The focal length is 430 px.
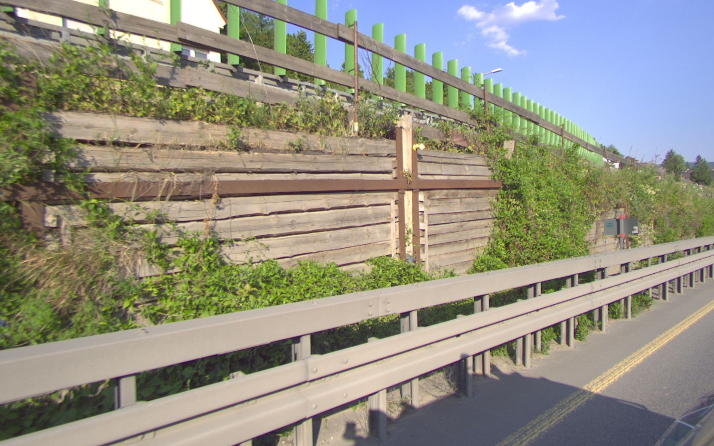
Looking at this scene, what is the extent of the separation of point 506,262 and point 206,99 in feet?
14.8

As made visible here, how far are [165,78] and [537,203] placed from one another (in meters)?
5.00

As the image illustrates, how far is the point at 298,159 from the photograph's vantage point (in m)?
3.73

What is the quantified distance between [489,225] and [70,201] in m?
4.98

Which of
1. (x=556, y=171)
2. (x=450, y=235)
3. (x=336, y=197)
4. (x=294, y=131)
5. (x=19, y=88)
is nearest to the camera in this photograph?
(x=19, y=88)

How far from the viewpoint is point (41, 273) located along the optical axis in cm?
241

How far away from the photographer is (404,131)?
15.4ft

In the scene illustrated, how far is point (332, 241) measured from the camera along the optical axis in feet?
13.2

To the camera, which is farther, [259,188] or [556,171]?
[556,171]

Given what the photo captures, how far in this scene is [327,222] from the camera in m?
3.98

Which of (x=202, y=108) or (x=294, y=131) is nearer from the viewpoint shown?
(x=202, y=108)

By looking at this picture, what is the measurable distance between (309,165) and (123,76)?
1.59 m

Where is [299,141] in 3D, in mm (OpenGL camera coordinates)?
(-519, 709, -3787)

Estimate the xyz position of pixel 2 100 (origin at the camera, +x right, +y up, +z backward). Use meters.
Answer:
(-2.03, 0.67, -2.37)

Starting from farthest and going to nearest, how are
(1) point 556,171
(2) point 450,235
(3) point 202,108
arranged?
(1) point 556,171 → (2) point 450,235 → (3) point 202,108

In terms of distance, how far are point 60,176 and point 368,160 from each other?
2.65 metres

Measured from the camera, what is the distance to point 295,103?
397 cm

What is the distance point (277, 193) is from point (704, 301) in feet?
24.9

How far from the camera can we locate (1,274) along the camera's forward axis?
2.27 metres

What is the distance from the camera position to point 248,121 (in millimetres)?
3571

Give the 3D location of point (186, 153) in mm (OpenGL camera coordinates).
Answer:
(-1252, 490, -3094)

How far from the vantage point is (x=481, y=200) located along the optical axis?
587 centimetres

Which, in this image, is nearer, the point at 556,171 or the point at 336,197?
the point at 336,197
